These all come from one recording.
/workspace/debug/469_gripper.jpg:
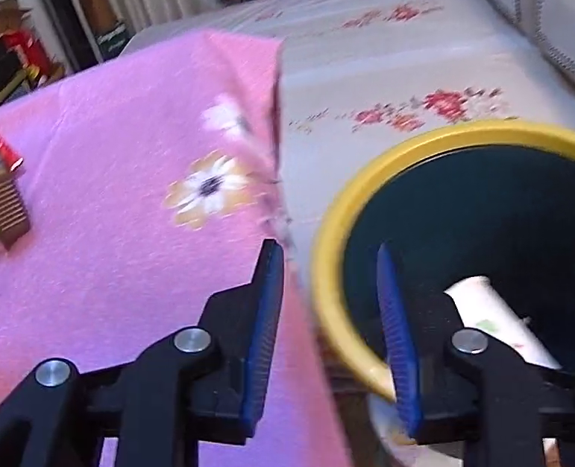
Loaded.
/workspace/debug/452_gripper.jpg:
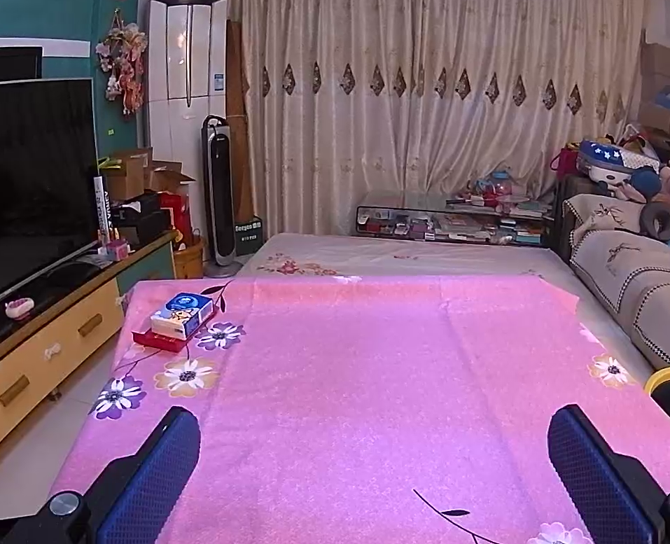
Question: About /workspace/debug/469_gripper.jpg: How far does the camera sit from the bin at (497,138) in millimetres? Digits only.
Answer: 307

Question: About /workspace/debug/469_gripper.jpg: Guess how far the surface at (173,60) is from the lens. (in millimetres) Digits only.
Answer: 399

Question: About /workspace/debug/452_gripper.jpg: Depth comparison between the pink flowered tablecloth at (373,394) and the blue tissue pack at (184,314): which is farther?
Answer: blue tissue pack

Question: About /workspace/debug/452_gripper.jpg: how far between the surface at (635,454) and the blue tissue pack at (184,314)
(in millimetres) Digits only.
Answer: 506

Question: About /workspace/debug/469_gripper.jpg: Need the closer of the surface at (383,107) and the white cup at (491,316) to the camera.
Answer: white cup at (491,316)

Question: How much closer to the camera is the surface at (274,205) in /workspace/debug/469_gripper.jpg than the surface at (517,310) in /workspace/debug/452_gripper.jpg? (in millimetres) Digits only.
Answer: 247

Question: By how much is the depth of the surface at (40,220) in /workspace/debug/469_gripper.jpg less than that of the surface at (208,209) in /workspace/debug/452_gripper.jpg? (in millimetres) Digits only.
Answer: 2196

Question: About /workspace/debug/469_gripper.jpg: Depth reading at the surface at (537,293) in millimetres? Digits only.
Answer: 369

